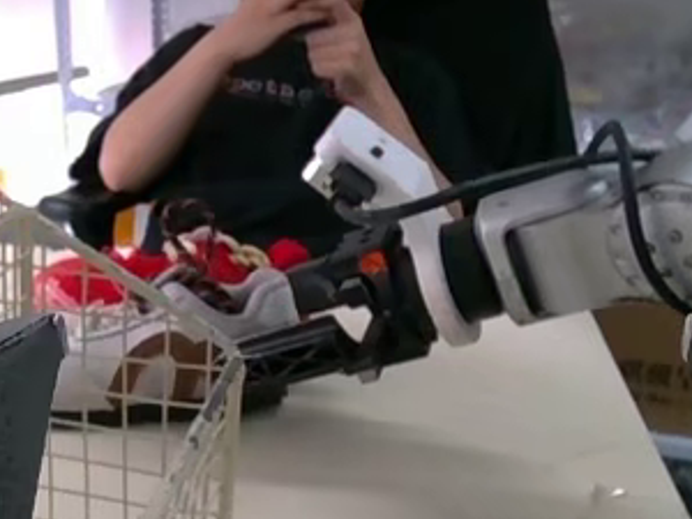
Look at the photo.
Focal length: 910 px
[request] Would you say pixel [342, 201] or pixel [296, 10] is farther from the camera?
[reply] Pixel [296, 10] is the farther one.
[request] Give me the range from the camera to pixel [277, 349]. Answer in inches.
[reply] The depth is 16.1 in.
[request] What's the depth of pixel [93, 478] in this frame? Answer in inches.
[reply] Close to 14.6 in.
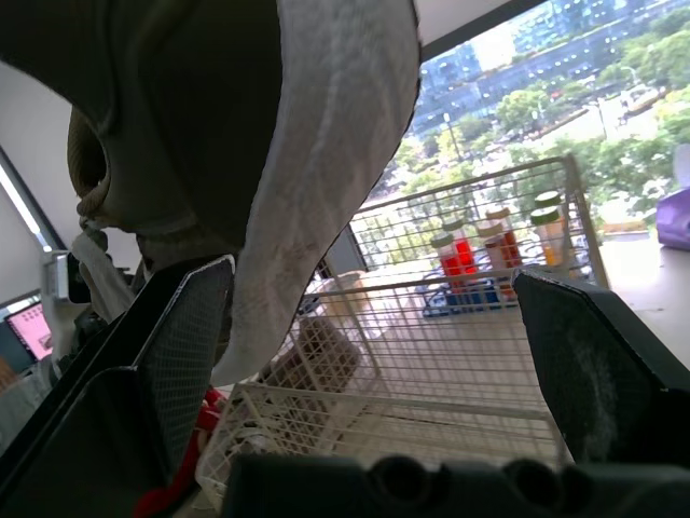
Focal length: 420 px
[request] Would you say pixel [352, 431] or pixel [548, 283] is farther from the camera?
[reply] Pixel [352, 431] is the farther one.
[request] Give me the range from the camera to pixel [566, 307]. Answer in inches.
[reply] The depth is 3.2 in.
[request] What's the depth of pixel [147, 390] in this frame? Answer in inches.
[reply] Close to 2.5 in.
